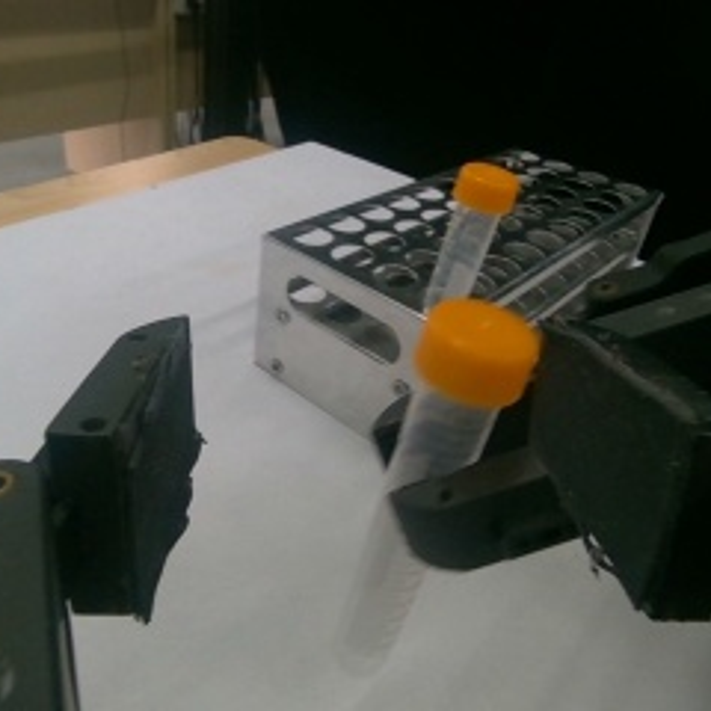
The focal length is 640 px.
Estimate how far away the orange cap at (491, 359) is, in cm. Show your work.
Real span ≈ 1.9 cm
Opposite edges: (424, 332), (529, 374)
Span in the image = sqrt((529 - 424)^2 + (374 - 332)^2) = 113 px
Distance = focal length * real span / span in the image = 640 * 1.9 / 113 = 10.8 cm
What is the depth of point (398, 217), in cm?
32.0
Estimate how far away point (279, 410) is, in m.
0.306
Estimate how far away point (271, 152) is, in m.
0.657
